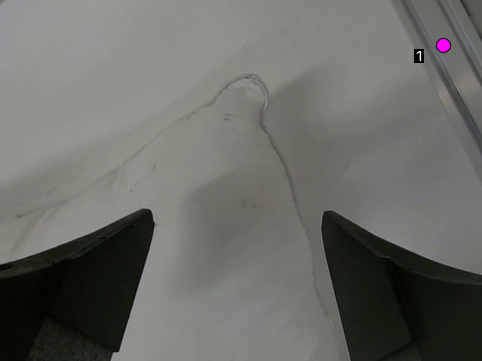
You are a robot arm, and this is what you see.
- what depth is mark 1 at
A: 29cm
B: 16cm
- A: 29cm
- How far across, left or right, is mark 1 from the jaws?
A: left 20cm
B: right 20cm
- B: right 20cm
